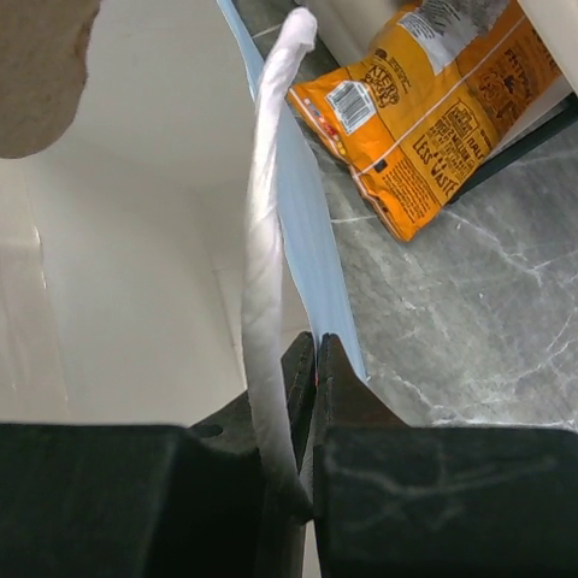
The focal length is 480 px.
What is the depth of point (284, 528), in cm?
7.4
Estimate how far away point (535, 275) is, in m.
0.526
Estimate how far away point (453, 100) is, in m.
0.443
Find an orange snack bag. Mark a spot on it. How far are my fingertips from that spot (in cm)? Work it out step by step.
Where the fingertips would meet: at (318, 345), depth ≈ 14.9 cm
Orange snack bag: at (413, 114), depth ≈ 42.4 cm
Forward = object depth − fingertip depth = 42.4 − 14.9 = 27.5 cm
Right of the fingertips ≈ 7.6 cm
Down from the fingertips ≈ -17.2 cm
Distance = √(forward² + right² + down²) = √(27.5² + 7.6² + (-17.2)²) = 33.3 cm
